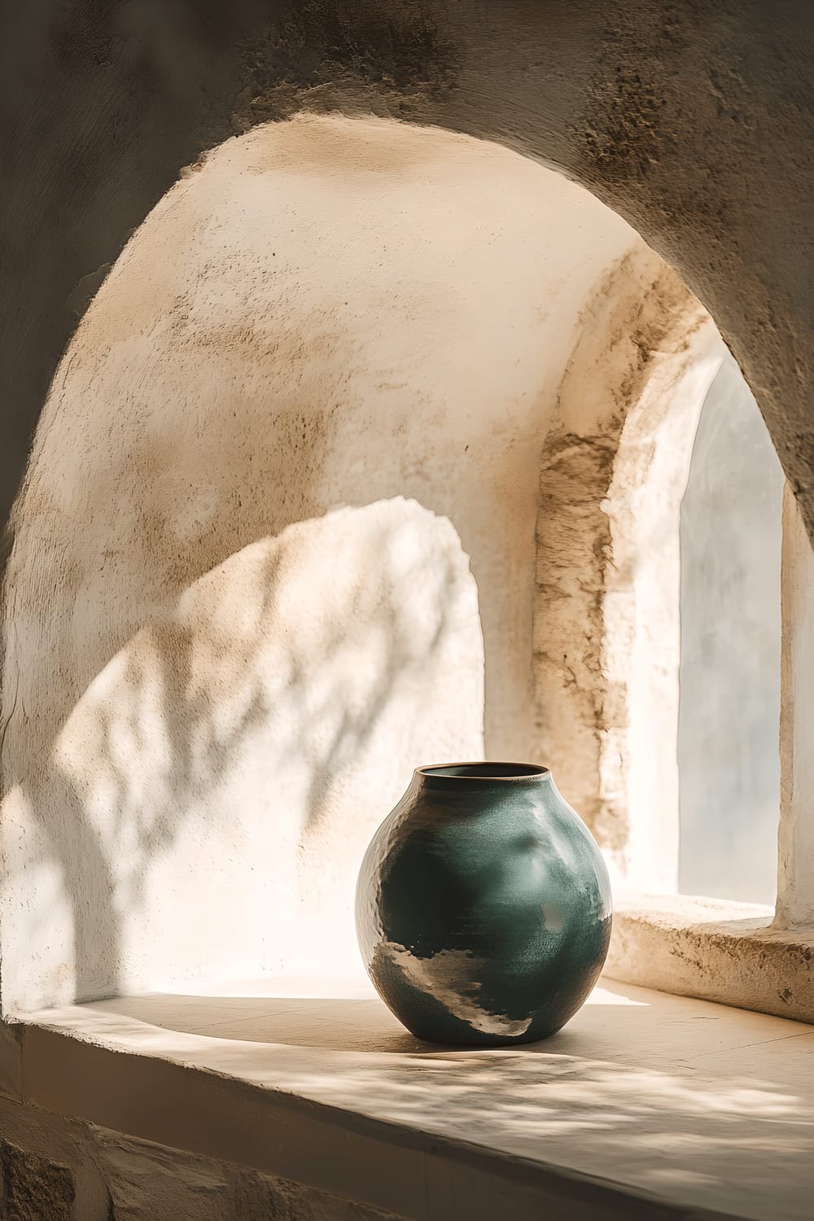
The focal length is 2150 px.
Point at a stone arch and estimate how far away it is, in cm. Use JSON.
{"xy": [623, 562], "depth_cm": 254.1}
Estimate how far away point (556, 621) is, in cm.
259.0
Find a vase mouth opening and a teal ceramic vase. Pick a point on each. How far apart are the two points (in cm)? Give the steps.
Vase mouth opening: at (486, 772), depth ≈ 233.2 cm
Teal ceramic vase: at (483, 905), depth ≈ 213.9 cm
Offset across the image ≈ 11.8 cm
Depth offset = 233.2 − 213.9 = 19.3 cm
Straight-line distance = √(offset across the image² + depth offset²) = √(11.8² + 19.3²) = 22.6 cm
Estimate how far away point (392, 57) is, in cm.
203.1
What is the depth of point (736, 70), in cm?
182.6
